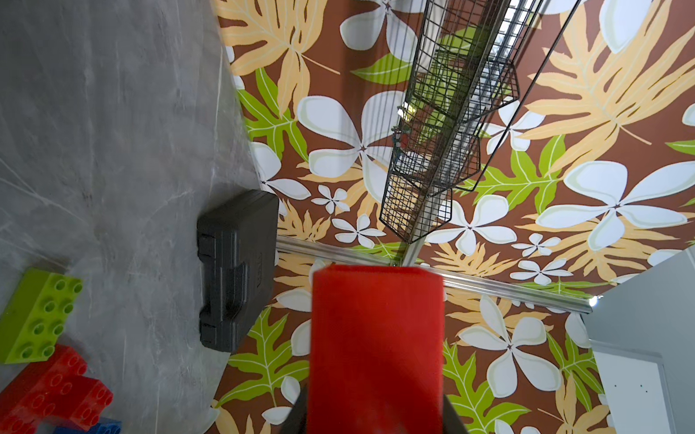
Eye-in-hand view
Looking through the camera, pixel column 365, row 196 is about 0.696 meters away.
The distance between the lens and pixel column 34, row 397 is 0.249 meters.
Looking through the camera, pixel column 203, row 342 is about 0.526 meters away.
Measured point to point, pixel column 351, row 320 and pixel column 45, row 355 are 0.318 meters apart.
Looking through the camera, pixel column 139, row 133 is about 0.335 meters away.
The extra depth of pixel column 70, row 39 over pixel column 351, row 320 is 0.189 meters.
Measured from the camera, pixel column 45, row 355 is 0.254 meters away.
